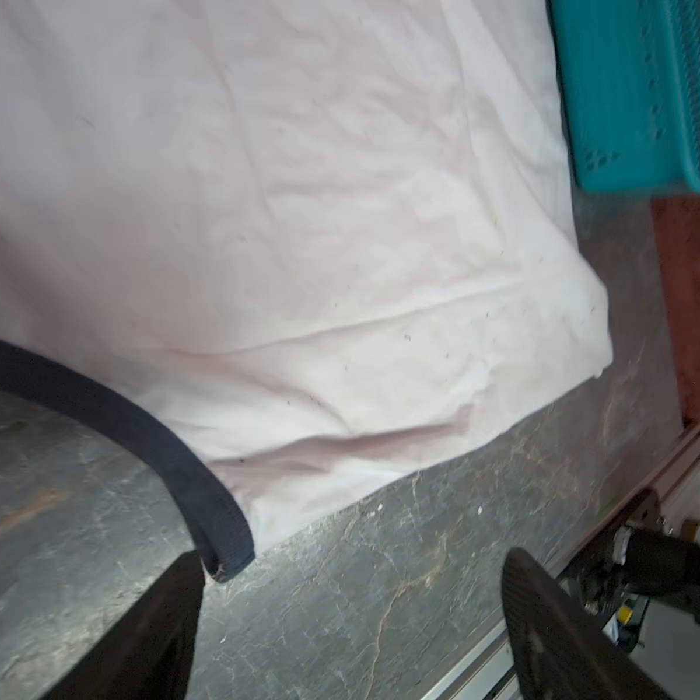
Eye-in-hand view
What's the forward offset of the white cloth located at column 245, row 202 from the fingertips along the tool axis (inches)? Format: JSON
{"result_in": 6.6}
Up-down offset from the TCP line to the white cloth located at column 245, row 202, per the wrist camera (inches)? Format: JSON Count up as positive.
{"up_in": 2.2}
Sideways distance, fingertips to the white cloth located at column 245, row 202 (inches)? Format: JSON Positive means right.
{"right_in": -2.2}
